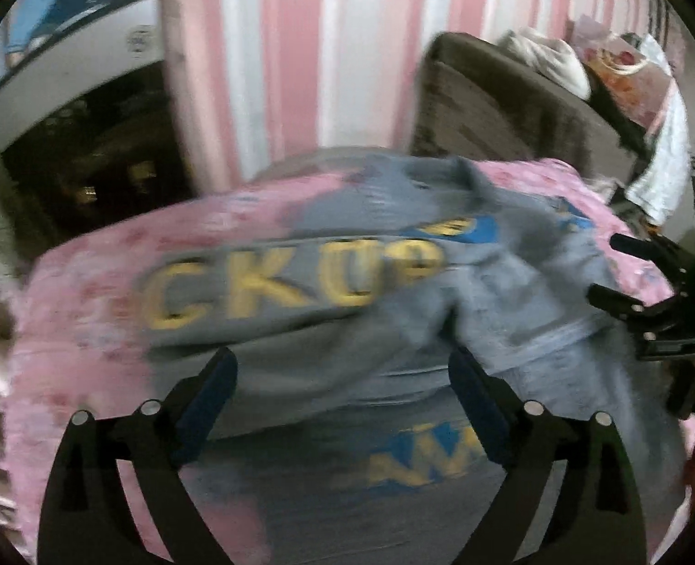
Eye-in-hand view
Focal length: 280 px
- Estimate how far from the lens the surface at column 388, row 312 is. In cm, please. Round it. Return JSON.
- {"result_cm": 15}
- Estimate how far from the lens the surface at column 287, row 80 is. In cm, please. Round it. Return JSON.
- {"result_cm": 57}
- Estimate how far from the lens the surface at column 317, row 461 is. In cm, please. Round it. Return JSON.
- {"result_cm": 14}
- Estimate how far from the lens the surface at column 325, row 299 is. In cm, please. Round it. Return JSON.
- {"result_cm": 15}
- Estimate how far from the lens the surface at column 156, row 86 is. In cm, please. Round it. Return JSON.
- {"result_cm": 25}
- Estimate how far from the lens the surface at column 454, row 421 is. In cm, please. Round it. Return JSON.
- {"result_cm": 16}
